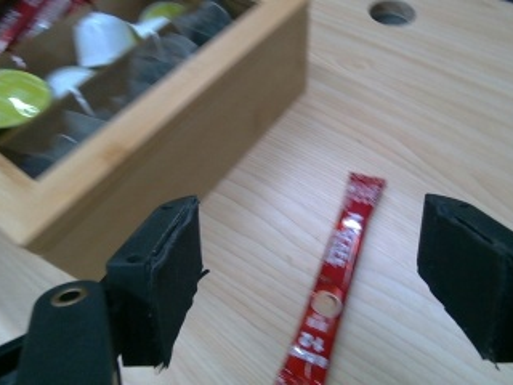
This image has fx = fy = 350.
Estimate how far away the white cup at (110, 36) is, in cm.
25.3
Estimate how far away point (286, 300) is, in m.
0.218
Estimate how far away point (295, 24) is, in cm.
24.6
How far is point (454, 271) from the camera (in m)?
0.083
